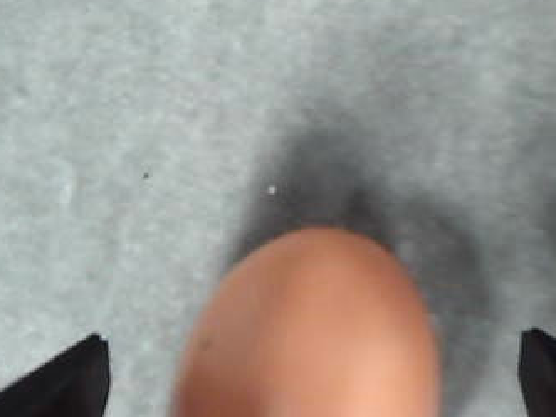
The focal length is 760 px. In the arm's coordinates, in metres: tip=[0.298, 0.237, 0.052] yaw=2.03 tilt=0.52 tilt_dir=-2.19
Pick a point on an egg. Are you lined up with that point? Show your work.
Egg: pixel (304, 404)
Where the gripper would land: (320, 356)
Gap right in the picture ~ 0.001 m
Gap up in the picture ~ -0.005 m
Picture right, in the arm's axes = (cos(yaw), sin(yaw)) = (cos(2.03), sin(2.03)) = (-0.443, 0.896)
Picture up, in the arm's axes = (-sin(yaw), cos(yaw)) = (-0.896, -0.443)
Move = gap right * picture right + gap up * picture up = 0.001 * (-0.443, 0.896) + (-0.005) * (-0.896, -0.443) = (0.004, 0.003) m
New position = tip + move = (0.298, 0.237) + (0.004, 0.003) = (0.302, 0.240) m
Length of the move = sqrt(0.004**2 + 0.003**2) = 0.005 m
Lined up (within 0.02 m)? 0.005 < 0.02, so yes
